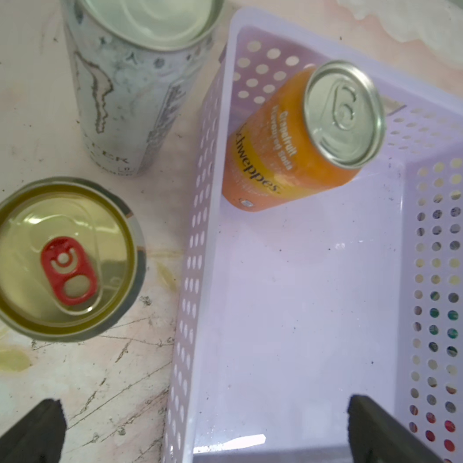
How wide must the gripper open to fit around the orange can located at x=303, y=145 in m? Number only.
0.062
